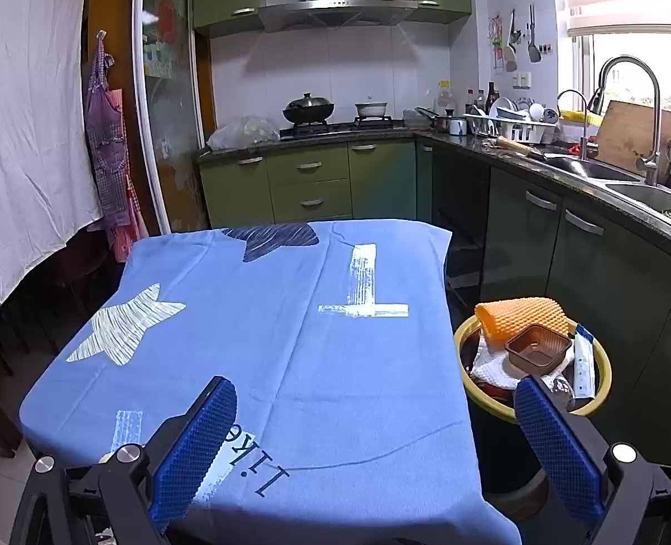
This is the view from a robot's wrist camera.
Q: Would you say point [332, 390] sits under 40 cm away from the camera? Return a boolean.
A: True
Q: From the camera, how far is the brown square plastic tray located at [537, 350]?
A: About 36.9 cm.
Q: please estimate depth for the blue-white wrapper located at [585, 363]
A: About 35.2 cm.
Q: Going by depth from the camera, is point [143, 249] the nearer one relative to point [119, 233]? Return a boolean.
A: True
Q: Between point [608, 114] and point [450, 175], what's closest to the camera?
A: Point [608, 114].
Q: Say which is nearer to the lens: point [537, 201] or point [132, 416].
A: Point [132, 416].
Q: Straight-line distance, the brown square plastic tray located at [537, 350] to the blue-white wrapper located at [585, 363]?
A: About 7.8 cm.
